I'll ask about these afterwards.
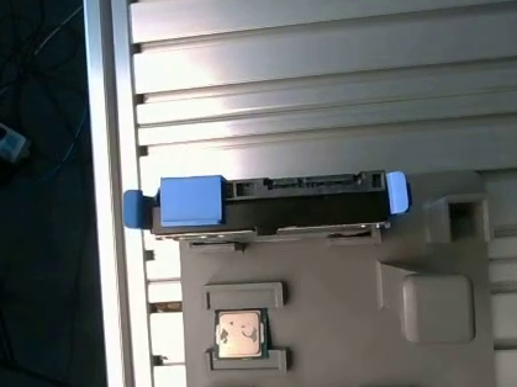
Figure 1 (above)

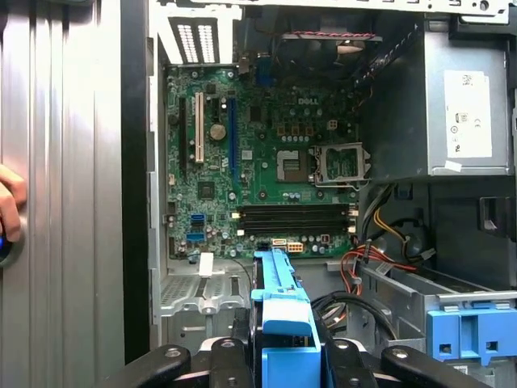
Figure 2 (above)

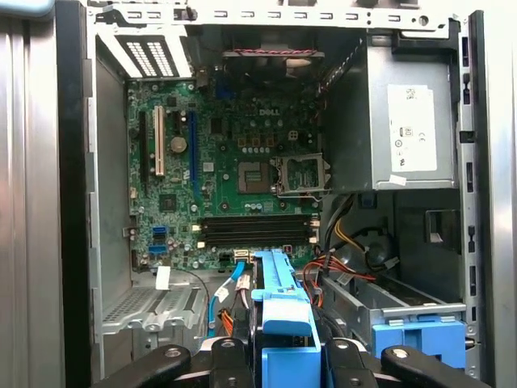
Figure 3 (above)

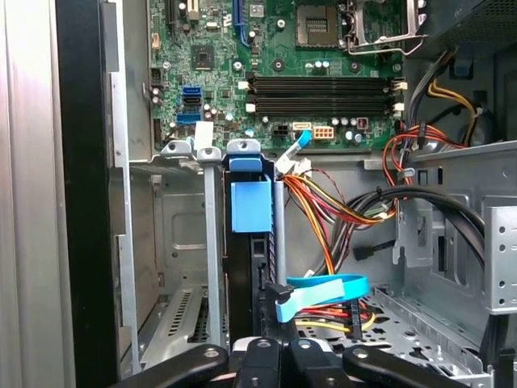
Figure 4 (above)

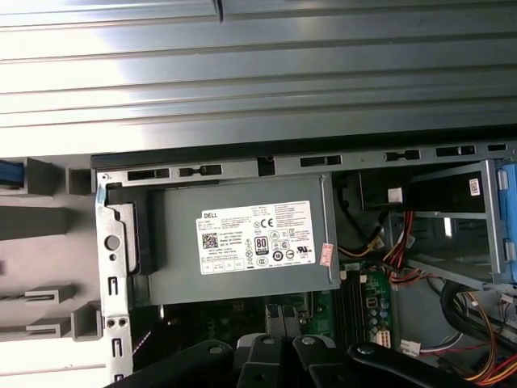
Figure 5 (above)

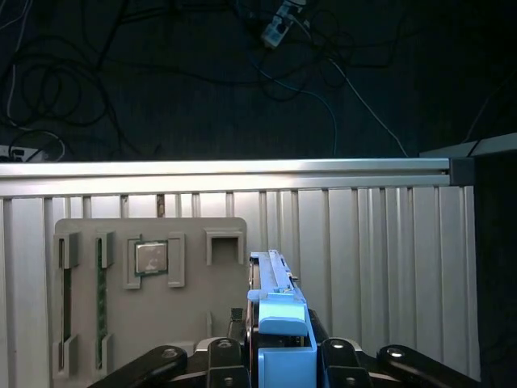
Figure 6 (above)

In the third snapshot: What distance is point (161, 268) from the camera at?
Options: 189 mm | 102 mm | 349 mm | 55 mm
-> 349 mm
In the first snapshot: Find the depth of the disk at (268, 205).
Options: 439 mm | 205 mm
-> 205 mm
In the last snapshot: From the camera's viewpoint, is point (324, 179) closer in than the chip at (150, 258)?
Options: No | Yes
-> No
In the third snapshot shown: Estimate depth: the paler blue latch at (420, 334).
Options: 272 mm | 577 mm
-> 272 mm
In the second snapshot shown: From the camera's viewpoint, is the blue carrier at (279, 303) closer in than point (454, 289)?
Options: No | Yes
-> Yes
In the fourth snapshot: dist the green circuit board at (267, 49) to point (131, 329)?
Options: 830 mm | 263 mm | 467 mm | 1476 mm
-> 263 mm
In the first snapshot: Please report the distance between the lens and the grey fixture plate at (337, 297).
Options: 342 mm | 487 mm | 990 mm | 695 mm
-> 342 mm
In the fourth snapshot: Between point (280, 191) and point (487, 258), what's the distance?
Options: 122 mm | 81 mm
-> 122 mm
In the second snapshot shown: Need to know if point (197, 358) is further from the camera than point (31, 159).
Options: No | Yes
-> No
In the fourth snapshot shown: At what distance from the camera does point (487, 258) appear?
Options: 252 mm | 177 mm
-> 177 mm
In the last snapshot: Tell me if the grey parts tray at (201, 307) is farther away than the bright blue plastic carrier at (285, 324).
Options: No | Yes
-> Yes
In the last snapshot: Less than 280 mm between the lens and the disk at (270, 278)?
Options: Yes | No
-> Yes
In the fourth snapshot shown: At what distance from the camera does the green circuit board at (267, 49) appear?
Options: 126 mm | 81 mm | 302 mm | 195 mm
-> 302 mm
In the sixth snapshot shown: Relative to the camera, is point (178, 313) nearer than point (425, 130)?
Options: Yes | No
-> Yes
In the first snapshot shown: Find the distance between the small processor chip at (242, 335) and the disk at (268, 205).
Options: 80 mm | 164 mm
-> 164 mm
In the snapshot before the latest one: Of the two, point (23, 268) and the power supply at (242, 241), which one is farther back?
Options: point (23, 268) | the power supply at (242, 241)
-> point (23, 268)
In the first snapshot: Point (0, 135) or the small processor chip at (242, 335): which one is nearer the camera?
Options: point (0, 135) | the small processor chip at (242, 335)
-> the small processor chip at (242, 335)
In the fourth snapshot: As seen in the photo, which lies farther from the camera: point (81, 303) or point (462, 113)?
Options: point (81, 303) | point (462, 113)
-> point (462, 113)
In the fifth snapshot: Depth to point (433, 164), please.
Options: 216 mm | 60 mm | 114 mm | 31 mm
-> 216 mm
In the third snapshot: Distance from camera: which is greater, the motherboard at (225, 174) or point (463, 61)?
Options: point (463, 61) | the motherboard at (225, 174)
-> the motherboard at (225, 174)
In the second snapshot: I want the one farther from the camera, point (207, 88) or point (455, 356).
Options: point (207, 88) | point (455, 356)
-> point (207, 88)
